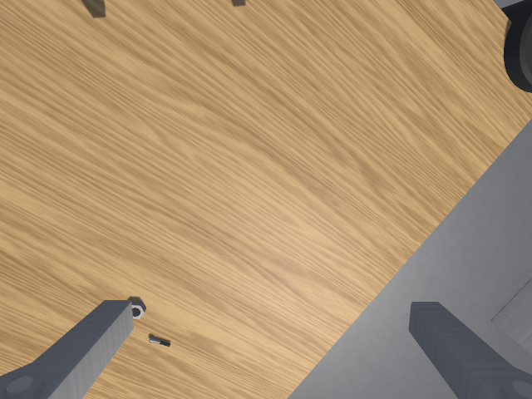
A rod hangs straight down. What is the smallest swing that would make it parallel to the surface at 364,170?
90°
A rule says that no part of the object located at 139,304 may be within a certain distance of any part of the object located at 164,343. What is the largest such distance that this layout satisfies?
28 millimetres
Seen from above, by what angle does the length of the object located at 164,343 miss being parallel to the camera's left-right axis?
27°
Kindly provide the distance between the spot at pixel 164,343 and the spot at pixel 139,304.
56 millimetres
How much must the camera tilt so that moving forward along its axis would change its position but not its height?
72°
